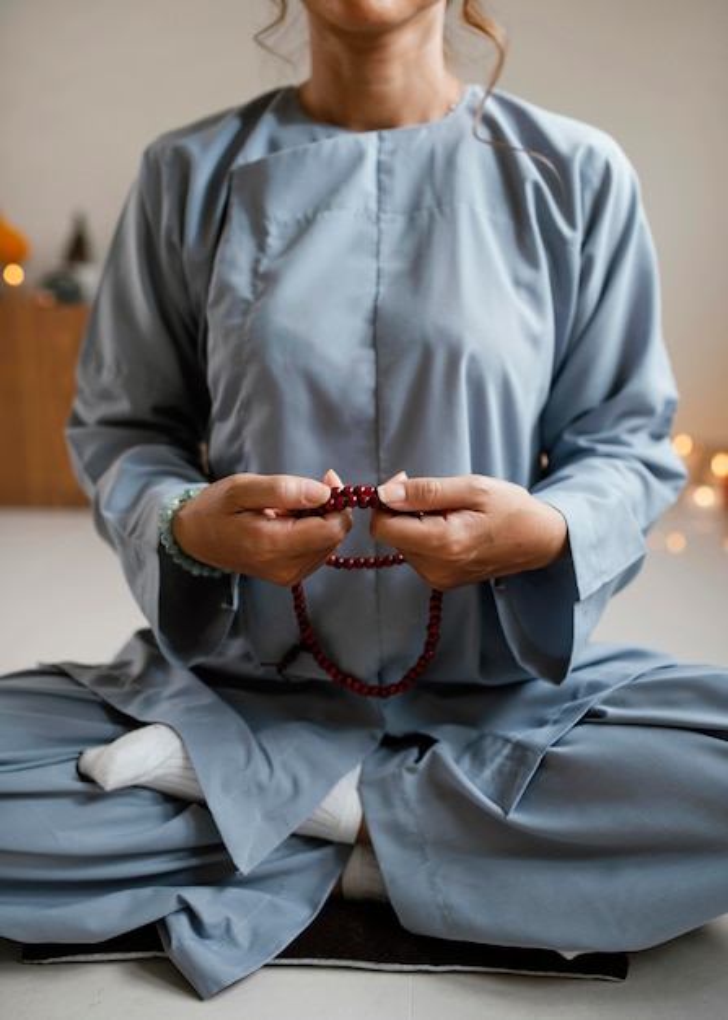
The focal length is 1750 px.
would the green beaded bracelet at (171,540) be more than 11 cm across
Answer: No.
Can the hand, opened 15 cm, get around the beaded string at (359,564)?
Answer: Yes.
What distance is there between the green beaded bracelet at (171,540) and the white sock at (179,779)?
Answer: 18.5 cm.
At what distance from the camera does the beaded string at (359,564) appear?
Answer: 130.4 cm.
